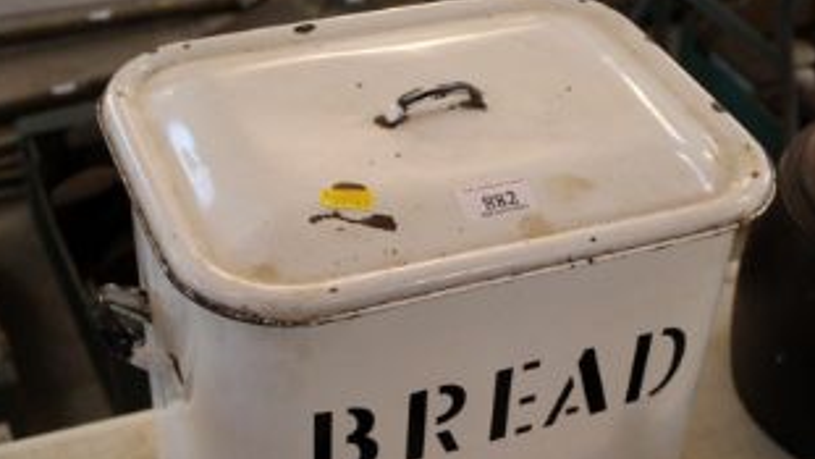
The camera depth at the enamel bin lid at pixel (417, 150) is 93.0 centimeters.
As far as I can tell, the spot at (245, 268) is 86.7 centimeters from the camera.
As the crow flies, the enamel bin lid at pixel (417, 150) to the white enamel bread bin at pixel (423, 308) is 9.0 centimeters.
Relative to the camera, the spot at (596, 174) sits at a depth of 92.8 centimeters.
The estimated distance from the spot at (509, 242) to the spot at (501, 53) is 16.2 centimeters.
